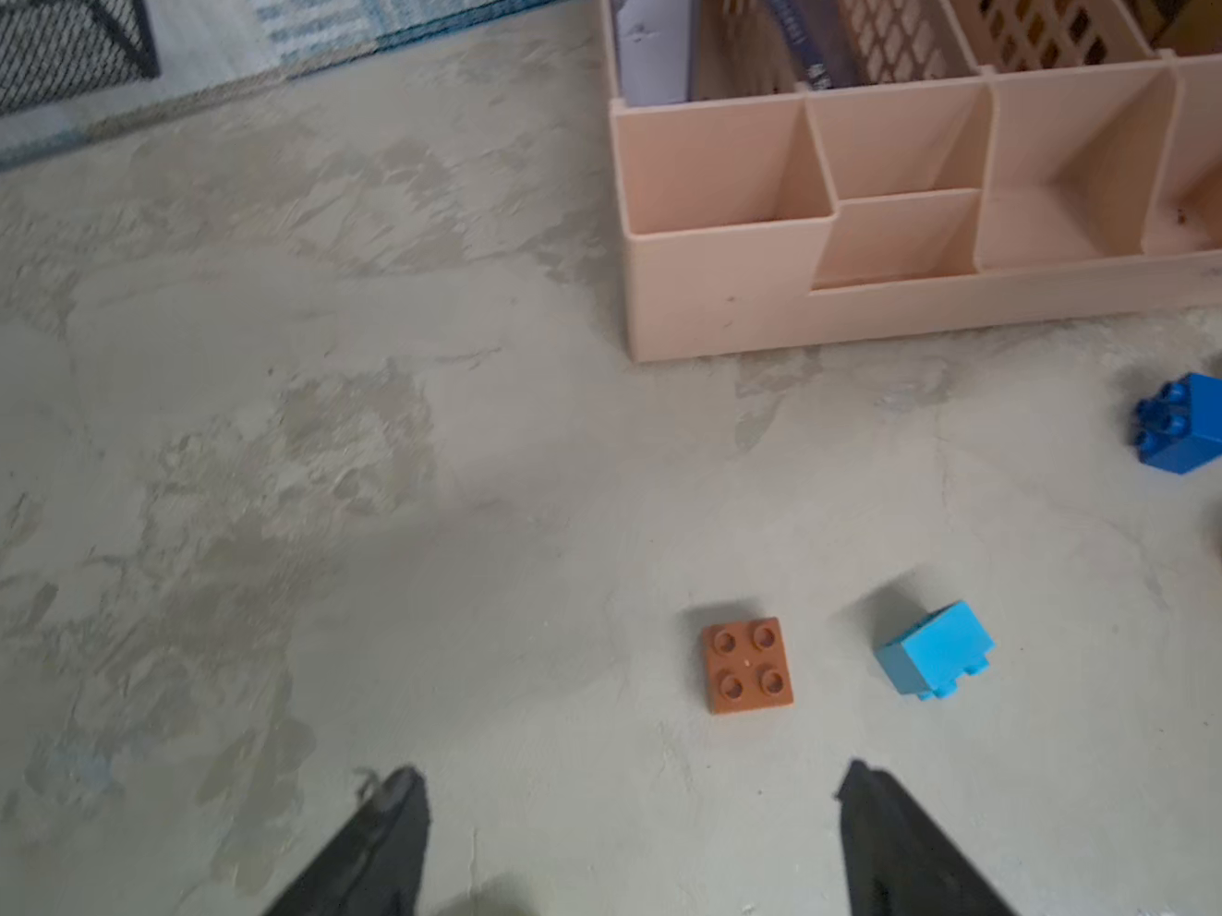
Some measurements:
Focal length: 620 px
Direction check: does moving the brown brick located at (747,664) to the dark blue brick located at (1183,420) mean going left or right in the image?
right
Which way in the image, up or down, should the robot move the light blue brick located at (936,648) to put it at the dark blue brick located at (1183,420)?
up
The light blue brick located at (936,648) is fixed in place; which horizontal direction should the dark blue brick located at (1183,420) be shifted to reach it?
left
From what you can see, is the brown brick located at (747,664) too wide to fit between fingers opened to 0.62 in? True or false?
true
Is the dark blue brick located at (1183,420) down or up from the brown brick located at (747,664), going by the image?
up
